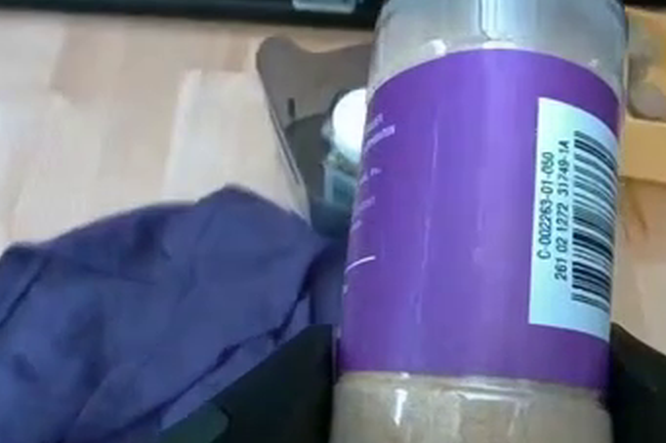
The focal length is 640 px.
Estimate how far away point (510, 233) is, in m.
0.086
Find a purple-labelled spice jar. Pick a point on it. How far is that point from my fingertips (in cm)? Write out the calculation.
Where the fingertips would meet: pixel (439, 356), depth ~ 11.0 cm
Purple-labelled spice jar: pixel (475, 217), depth ~ 8.7 cm
Ahead = object depth - fingertip depth = 8.7 - 11.0 = -2.3 cm
Right of the fingertips ~ 0.3 cm
Down from the fingertips ~ -2.3 cm
Distance = sqrt(ahead**2 + right**2 + down**2) = sqrt((-2.3)**2 + 0.3**2 + (-2.3)**2) = 3.3 cm
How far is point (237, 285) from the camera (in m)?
0.388
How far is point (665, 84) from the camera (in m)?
0.517
